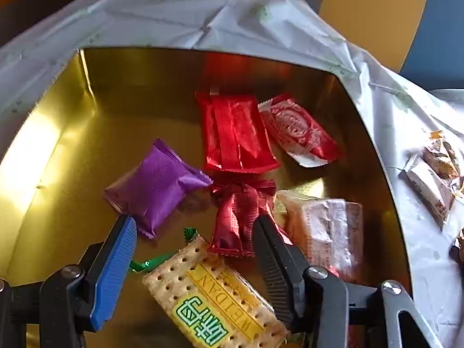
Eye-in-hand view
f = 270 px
Question: What's the grasp width for the red packet near <236, 142>?
Answer: 5.5cm

Question: How much distance separates the camera from the purple packet near <147, 193>?
Answer: 17.6cm

Question: How far from the camera would you say the red packet near <236, 142> is?
Answer: 21.7cm

